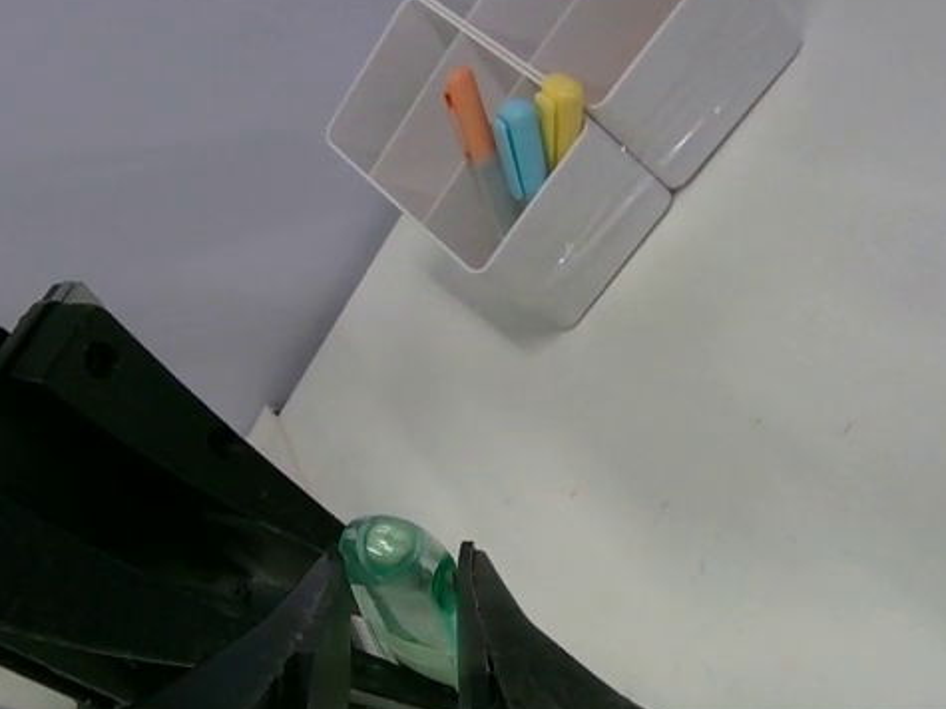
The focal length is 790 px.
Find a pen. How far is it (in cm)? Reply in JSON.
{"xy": [463, 96], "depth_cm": 38.2}
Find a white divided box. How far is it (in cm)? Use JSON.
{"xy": [546, 269], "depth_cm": 41.4}
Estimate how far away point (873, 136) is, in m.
0.330
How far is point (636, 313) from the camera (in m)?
0.407
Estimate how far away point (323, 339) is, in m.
0.748
